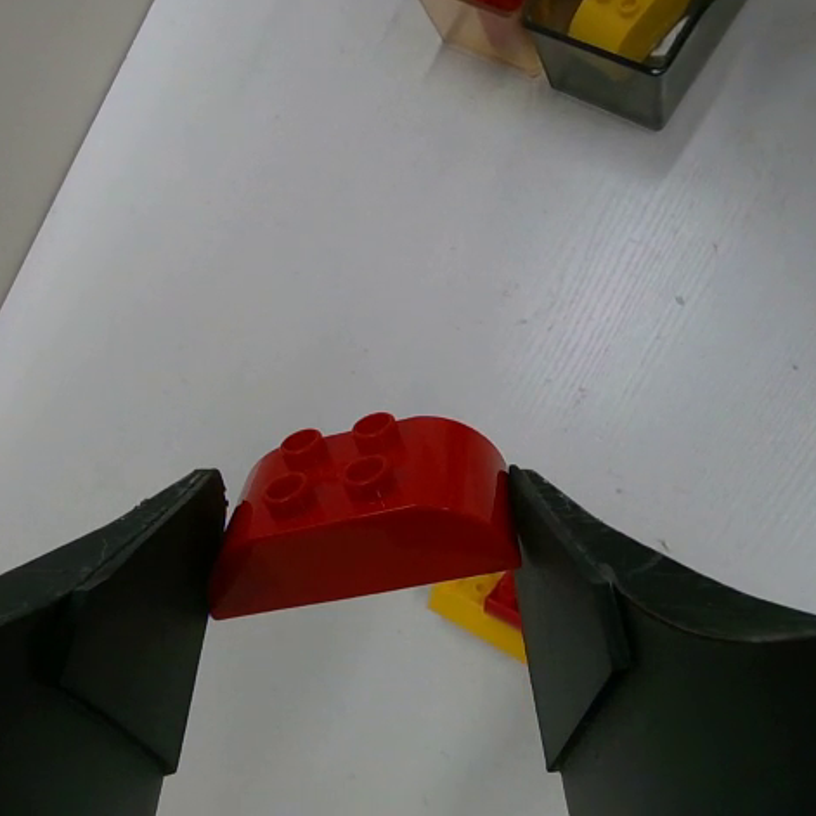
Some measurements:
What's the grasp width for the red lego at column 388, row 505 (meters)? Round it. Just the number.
0.03
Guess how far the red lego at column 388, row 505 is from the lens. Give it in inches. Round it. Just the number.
5
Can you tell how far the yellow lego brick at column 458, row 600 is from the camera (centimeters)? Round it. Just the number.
35
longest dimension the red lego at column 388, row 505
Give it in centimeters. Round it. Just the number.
5
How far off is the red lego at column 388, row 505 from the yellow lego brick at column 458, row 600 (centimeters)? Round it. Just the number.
24
